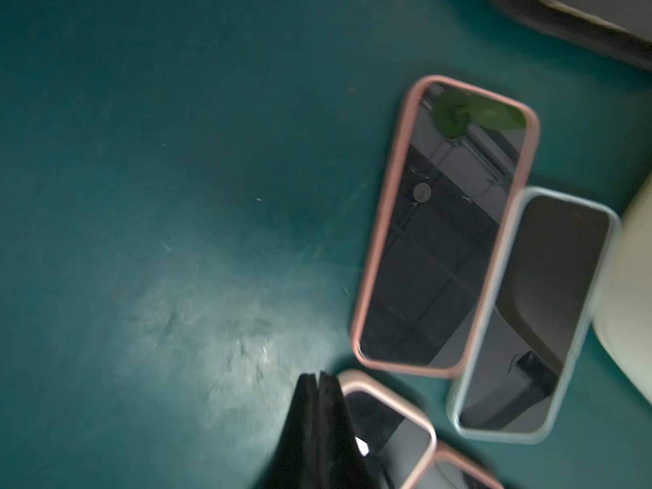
- Is the pale-blue-cased phone at x=533, y=313 nearer to the point the photo was taken from than the point at x=491, y=81? True or false?
- False.
- Is the point at x=387, y=376 nearer to the point the photo was taken from than the point at x=220, y=311? True or false?
- False.
- Is the point at x=1, y=401 nearer to the point the photo was taken from than the point at x=630, y=175? True or false?
- True.
- Is the pink-cased phone at x=440, y=228 nearer to the point the photo was taken from than the point at x=135, y=170? True or false?
- False.
